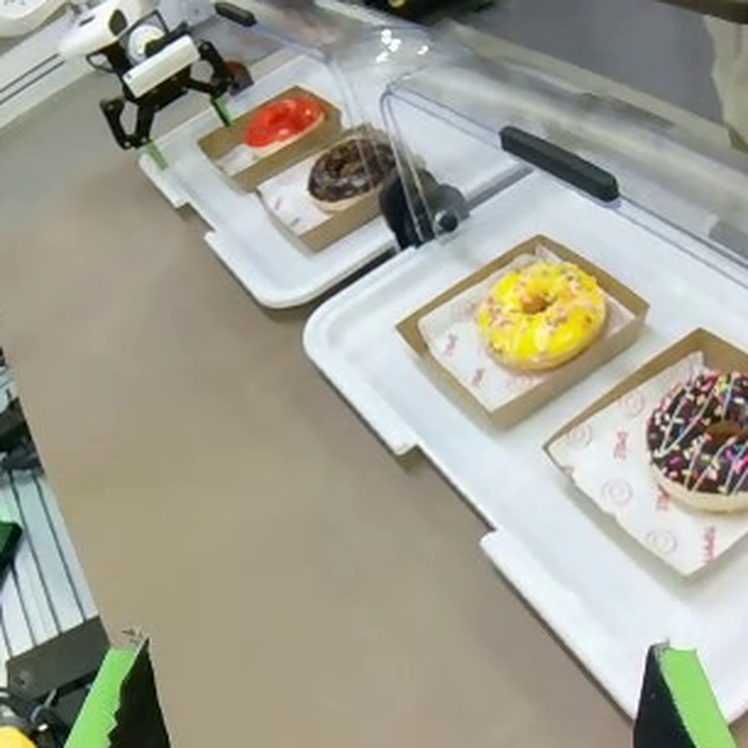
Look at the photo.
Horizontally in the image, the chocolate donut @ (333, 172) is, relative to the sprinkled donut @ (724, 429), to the left.
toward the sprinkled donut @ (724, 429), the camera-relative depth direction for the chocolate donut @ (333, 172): closer
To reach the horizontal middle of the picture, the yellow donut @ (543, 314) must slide left.
